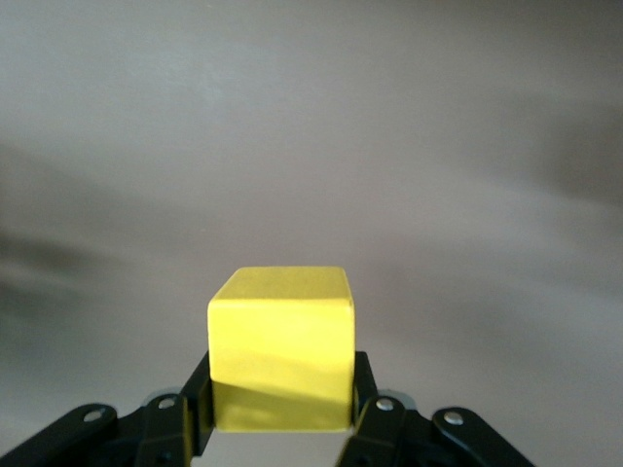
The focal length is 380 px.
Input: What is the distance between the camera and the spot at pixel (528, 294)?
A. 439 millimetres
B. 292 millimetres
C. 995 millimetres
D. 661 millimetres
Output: A
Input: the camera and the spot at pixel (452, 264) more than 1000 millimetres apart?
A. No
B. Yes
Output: A
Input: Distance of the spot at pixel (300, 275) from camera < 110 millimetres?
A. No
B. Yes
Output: A
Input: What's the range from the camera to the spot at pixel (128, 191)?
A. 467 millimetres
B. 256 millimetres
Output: A
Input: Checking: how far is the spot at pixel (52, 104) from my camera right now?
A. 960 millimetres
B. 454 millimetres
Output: B
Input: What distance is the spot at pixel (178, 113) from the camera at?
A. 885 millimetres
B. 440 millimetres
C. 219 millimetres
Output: B
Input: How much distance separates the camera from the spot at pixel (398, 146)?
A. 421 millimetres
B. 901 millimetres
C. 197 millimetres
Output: A
